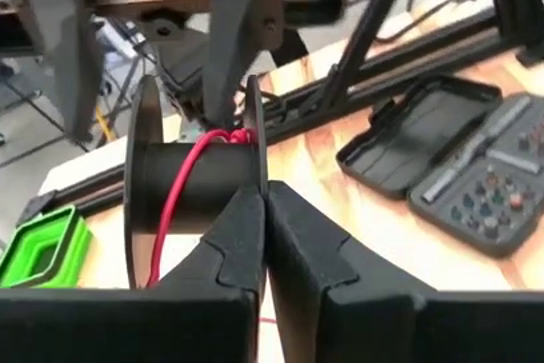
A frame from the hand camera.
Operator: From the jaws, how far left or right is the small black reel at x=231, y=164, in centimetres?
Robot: left by 0.9
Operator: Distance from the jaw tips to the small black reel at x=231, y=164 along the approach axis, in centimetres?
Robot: 1.1
